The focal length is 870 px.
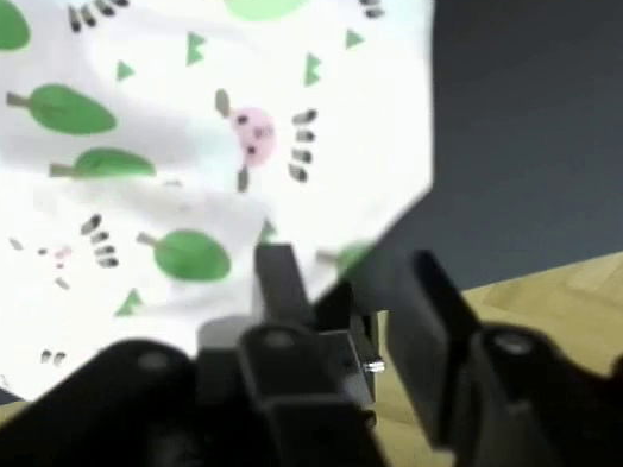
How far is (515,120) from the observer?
42.3 cm

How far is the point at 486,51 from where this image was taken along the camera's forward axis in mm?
399

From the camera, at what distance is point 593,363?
1621 mm

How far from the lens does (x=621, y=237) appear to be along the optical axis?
468 mm

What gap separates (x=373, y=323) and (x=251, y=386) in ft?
1.324

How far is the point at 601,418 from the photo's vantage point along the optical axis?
0.357 ft

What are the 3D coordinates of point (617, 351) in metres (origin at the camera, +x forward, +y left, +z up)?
(1.600, -0.519, -0.201)

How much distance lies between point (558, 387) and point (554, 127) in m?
0.324

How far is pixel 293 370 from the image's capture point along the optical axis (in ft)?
0.396

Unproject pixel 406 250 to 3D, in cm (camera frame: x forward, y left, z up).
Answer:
(47.9, -4.9, -0.9)

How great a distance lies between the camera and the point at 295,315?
141mm

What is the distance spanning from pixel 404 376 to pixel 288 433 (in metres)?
0.068

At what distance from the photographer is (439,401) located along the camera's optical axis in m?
0.145

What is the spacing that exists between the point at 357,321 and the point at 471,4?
0.190 metres

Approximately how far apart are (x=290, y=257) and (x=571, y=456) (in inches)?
2.81

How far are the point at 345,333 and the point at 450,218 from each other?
83mm

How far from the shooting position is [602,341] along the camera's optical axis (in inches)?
62.28

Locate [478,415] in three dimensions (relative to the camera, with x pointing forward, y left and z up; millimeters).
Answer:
(129, -23, -26)
